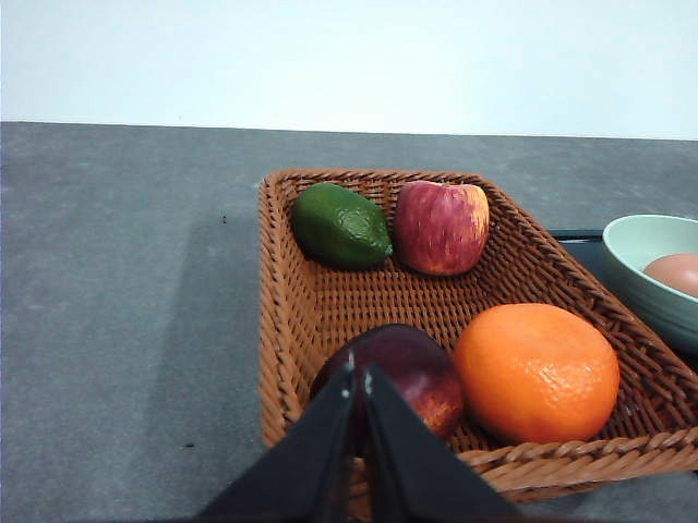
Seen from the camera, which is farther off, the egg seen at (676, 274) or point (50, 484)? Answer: The farther one is the egg seen at (676, 274).
